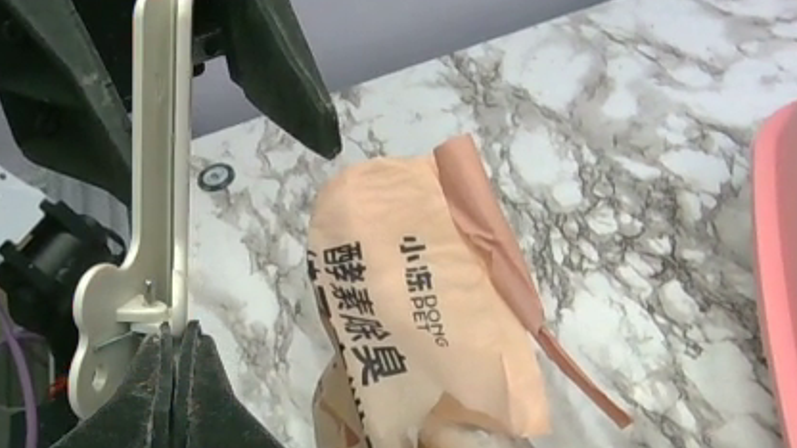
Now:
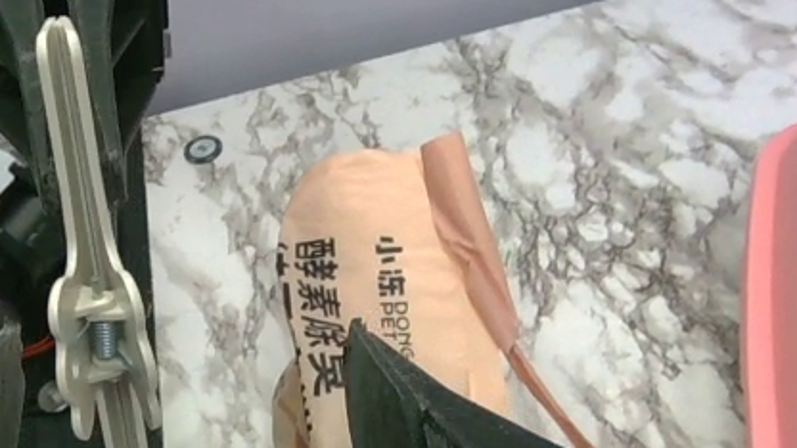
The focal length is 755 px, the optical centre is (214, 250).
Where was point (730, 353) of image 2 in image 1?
[749, 328]
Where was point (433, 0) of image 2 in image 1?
[426, 20]
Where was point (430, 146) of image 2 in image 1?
[442, 148]
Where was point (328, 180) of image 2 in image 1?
[348, 189]
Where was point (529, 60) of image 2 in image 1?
[523, 69]
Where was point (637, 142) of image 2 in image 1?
[635, 137]
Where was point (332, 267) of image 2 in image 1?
[360, 269]
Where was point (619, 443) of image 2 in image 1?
[651, 422]
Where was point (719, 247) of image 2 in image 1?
[726, 230]
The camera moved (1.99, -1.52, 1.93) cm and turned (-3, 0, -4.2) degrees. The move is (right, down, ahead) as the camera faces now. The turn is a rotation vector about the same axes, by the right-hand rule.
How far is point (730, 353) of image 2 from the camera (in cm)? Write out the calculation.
In image 1: (749, 328)
Lens distortion: too large to triangulate
Depth by eye ≈ 49.9 cm
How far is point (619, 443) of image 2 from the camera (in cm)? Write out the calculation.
In image 1: (651, 422)
Lens distortion: small
With the camera's turn undone = (651, 422) rotated by (3, 0, 4.2) degrees = (634, 412)
Disparity in y = 412 - 443 = -31 px
Pixels from centre = 412 - 250 = 162 px
Depth = (focal length · move down - pixels from centre · move ahead) / disparity = (755 · (-1.52) - 162 · 1.93) / (-31) = (-1147.6 - 312.66) / (-31) = -1460.26 / (-31) = 47.1 cm
